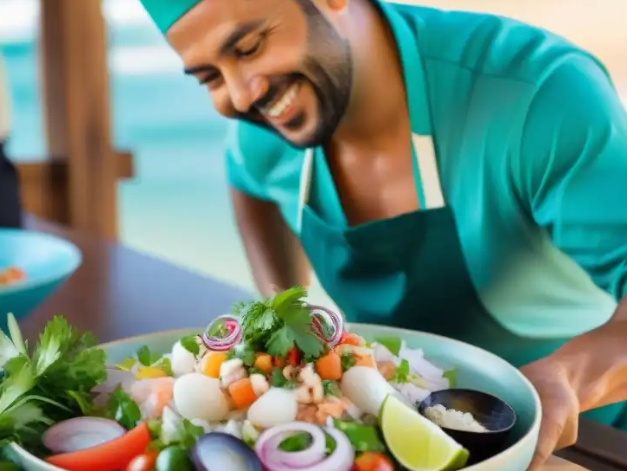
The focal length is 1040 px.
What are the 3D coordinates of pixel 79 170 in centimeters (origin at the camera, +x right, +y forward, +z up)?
(-79, 352, 22)

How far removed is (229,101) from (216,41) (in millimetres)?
101

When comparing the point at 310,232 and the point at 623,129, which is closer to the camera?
the point at 623,129

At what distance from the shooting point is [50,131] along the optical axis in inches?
141

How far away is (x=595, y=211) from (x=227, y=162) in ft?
2.73

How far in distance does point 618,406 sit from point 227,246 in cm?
954

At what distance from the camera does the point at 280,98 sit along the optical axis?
1.44m

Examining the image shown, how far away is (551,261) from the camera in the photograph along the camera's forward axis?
153 centimetres

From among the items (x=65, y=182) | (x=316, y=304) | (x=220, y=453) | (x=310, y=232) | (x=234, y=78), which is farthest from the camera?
(x=65, y=182)

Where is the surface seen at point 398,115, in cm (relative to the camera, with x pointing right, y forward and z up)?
(13, 154, 18)

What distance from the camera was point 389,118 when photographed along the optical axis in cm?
155

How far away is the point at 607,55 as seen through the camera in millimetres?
11459

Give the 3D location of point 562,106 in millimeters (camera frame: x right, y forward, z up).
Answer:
(315, 1310, 163)

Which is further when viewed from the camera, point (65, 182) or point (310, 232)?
point (65, 182)

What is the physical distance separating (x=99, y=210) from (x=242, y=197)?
1708 millimetres

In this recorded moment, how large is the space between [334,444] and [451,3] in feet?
45.2

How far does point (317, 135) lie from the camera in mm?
1494

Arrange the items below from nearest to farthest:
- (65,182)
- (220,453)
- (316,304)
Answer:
1. (220,453)
2. (316,304)
3. (65,182)

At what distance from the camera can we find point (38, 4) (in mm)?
3491

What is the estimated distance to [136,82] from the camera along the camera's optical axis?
14.6 metres

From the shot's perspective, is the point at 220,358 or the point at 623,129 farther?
the point at 623,129

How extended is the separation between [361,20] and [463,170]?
0.26 m

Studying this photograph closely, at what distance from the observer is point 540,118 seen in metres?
1.33
